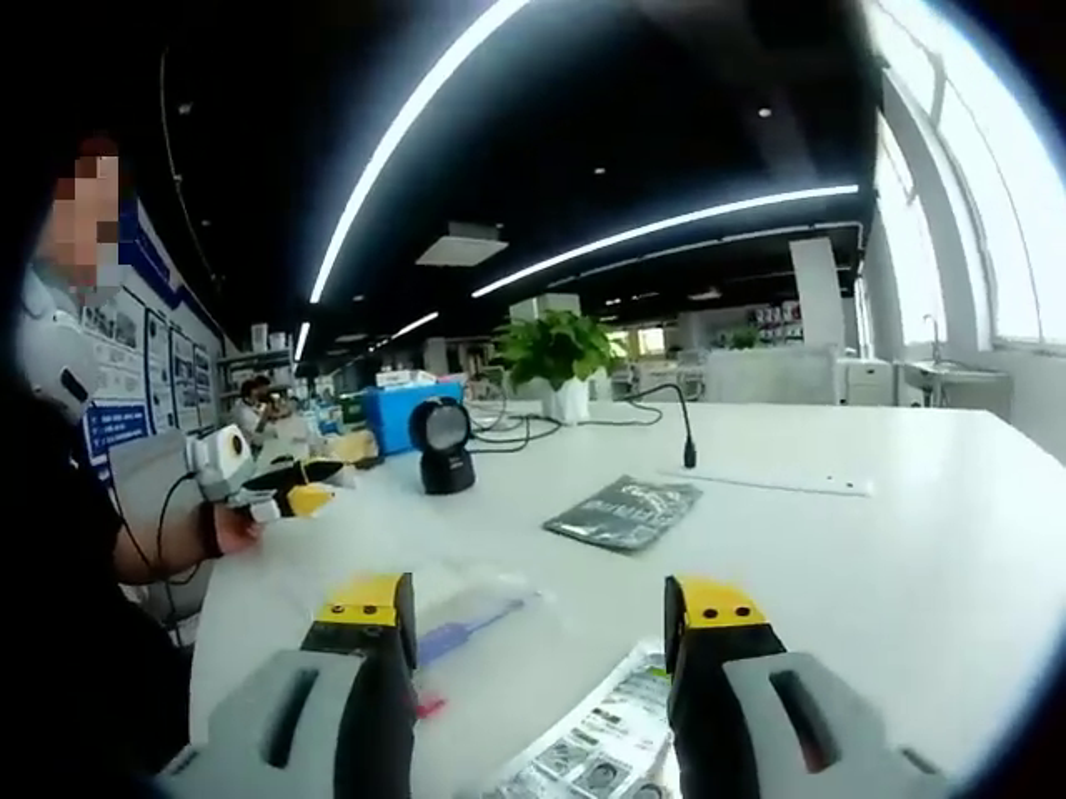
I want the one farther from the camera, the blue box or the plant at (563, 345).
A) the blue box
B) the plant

B) the plant

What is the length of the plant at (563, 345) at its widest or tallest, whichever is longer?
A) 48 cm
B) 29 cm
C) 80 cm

B) 29 cm

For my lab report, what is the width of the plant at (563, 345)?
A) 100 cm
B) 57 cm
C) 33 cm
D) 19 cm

D) 19 cm

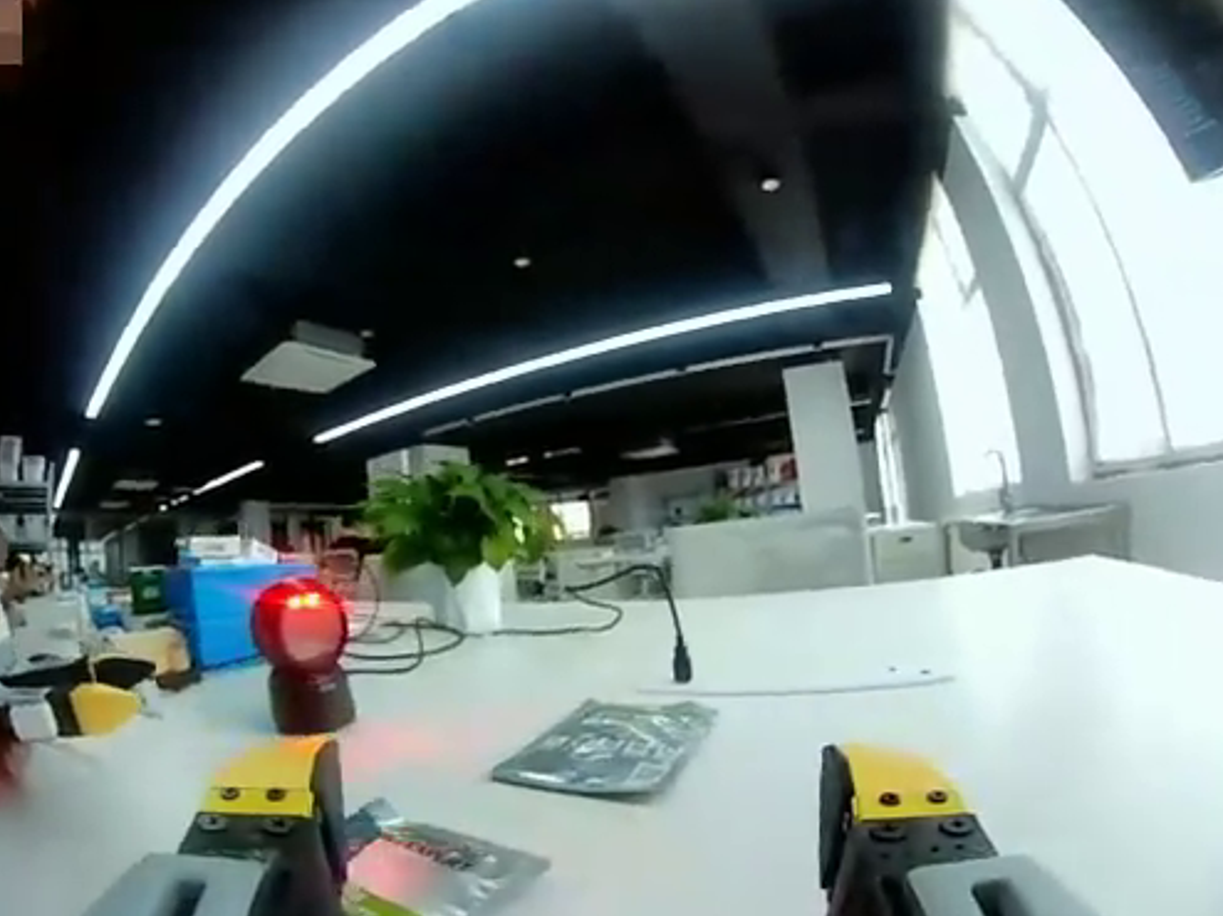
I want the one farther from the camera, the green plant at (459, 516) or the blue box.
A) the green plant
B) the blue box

A) the green plant

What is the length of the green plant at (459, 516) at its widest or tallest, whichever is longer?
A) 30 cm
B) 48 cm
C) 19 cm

A) 30 cm

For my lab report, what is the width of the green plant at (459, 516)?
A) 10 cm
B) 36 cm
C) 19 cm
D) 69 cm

C) 19 cm

